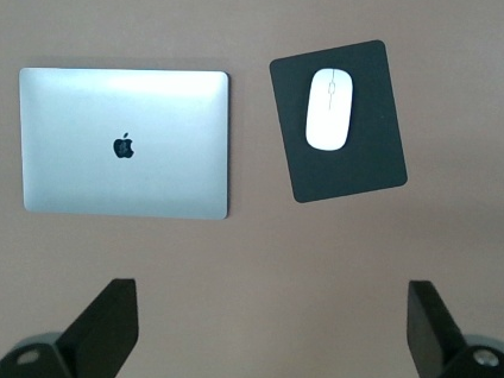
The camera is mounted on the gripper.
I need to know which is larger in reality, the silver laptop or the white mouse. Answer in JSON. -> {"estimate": "silver laptop"}
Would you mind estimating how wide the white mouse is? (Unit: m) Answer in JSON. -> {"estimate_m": 0.058}
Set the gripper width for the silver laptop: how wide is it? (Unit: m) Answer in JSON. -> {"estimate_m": 0.208}
